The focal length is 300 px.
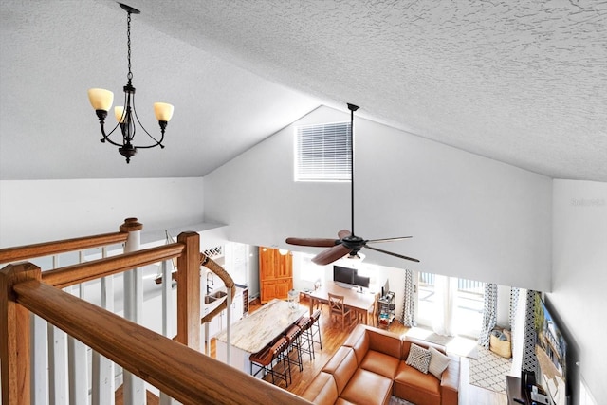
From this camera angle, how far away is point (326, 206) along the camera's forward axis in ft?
17.7

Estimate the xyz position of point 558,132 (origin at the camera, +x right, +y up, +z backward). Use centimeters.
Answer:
(114, 31, -136)

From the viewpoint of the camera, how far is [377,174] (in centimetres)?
501

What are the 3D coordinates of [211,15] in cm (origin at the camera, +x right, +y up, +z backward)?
(-44, 89, -144)

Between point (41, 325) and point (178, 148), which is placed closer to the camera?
point (41, 325)

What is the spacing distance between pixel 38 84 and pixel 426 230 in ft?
16.0

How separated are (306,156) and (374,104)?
3204mm

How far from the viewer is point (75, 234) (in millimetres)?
4445

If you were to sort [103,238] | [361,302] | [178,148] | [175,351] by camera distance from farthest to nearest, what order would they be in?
[361,302] > [178,148] > [103,238] > [175,351]

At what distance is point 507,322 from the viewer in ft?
21.9

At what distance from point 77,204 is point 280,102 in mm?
3361

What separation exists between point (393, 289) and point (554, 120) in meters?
7.34

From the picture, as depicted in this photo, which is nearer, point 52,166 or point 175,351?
point 175,351

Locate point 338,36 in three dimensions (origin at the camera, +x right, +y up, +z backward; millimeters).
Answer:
(121, 582, -1062)

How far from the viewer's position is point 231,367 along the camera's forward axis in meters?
0.54

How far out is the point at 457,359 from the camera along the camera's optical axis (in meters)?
5.36

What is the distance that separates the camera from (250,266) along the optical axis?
8.72 metres

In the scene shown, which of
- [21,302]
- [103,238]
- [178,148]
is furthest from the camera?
[178,148]

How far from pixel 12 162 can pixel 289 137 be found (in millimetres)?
3893

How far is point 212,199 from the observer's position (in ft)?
21.8

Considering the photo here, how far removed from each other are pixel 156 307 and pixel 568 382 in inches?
195

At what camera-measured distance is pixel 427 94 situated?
149 centimetres

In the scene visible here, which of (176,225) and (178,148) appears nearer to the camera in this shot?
(178,148)
